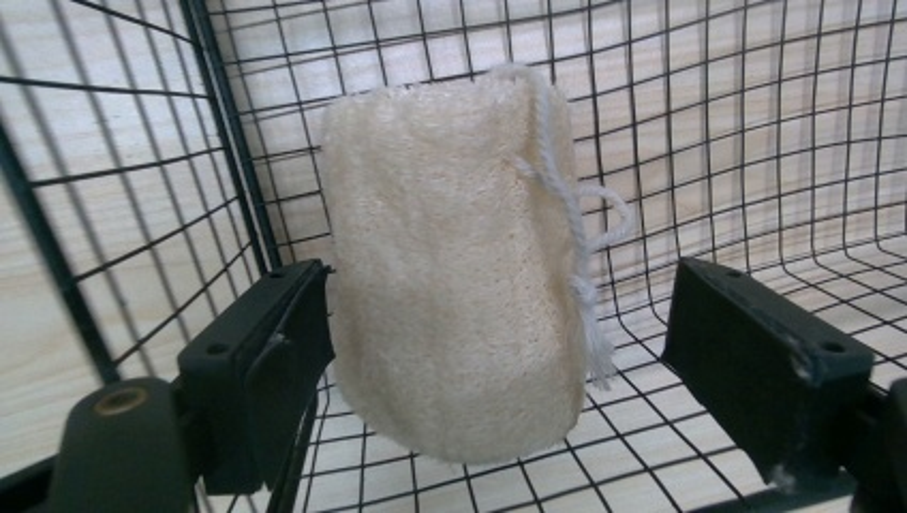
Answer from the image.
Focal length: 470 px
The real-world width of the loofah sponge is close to two inches.
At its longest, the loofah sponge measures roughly three inches.
